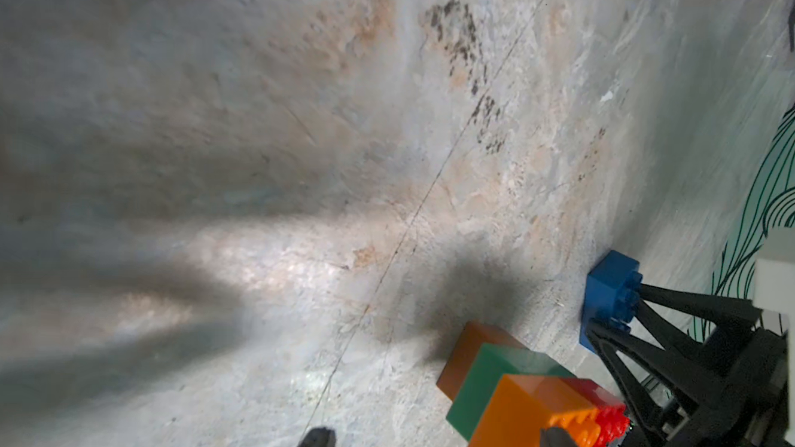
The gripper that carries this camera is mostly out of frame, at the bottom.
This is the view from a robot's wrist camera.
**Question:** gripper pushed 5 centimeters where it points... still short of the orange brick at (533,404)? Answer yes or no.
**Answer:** no

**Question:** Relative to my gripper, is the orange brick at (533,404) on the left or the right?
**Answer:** right

